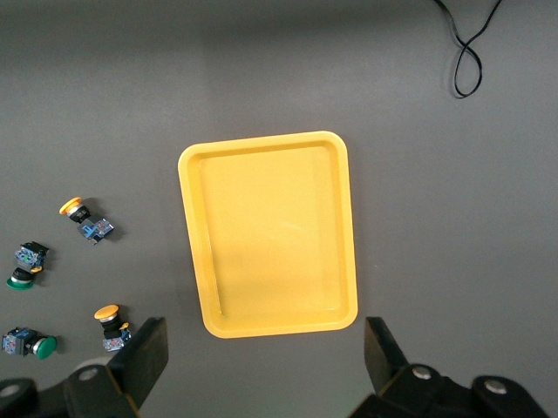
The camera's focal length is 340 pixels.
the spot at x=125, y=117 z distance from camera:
21.6 inches
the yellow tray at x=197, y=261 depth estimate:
22.2 inches
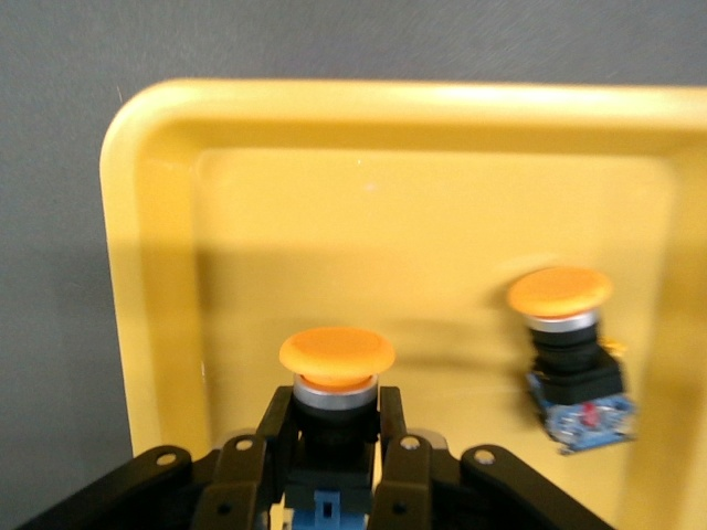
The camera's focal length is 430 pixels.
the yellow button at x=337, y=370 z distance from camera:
5.3 inches
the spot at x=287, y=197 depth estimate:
7.7 inches
